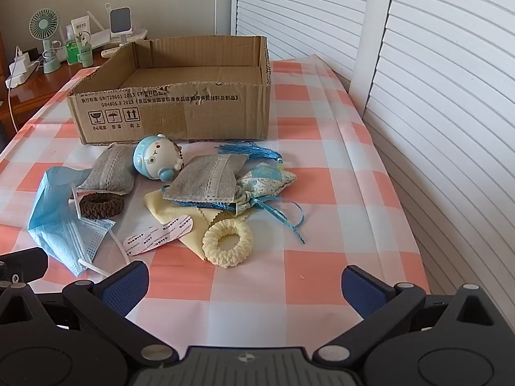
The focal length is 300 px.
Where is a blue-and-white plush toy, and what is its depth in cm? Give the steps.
Position in the image: (156, 157)
Edges: (145, 175), (170, 141)
Span in the image = √((170 − 145)² + (175 − 141)²) = 42 px
Physical span ≈ 4.4 cm
Distance = focal length × physical span / span in the image = 300 × 4.4 / 42 = 31.4 cm
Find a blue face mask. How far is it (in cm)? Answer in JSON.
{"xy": [71, 239], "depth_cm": 23.5}
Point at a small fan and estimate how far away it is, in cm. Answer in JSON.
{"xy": [44, 22], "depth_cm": 64.7}
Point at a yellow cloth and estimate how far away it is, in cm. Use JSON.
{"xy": [165, 211], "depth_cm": 27.6}
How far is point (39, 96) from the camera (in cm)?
62.4
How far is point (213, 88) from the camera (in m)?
0.314
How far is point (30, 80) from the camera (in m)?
0.712
